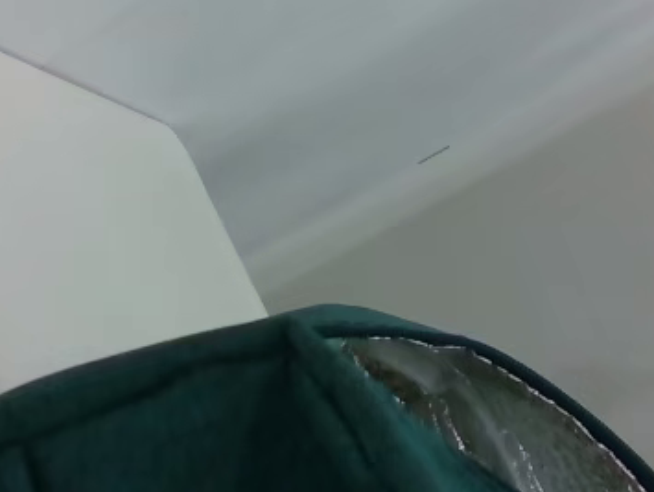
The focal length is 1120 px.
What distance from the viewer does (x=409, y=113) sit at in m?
1.077

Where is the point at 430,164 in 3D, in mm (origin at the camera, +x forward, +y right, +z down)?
(1310, 118, -93)

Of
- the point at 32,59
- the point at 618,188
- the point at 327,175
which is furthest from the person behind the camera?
the point at 618,188

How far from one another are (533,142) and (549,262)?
16.2cm

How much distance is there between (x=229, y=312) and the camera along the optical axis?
29.28 inches

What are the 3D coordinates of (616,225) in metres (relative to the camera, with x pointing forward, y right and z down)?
(1.495, 0.375, -0.025)

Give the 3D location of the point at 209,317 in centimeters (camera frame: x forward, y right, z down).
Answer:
(70.2, -7.4, 4.5)

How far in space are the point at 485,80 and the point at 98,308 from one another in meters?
0.634

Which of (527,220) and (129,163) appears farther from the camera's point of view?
(527,220)

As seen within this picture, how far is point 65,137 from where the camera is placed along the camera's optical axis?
2.067 feet

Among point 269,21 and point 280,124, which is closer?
point 269,21

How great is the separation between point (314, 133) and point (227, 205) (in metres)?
0.131

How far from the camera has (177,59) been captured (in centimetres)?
72.0

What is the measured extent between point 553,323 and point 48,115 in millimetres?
1014

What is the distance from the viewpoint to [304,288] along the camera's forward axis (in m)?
1.543

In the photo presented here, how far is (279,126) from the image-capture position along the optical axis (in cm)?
93.5

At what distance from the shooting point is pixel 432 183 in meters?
1.407

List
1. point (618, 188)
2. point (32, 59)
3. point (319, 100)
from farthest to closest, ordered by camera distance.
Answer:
1. point (618, 188)
2. point (319, 100)
3. point (32, 59)

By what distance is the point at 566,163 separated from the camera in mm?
1491

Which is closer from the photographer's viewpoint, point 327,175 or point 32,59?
point 32,59

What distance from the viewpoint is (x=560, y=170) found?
149.2 cm

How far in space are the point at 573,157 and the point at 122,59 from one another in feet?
3.019

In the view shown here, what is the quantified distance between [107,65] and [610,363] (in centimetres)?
101.8
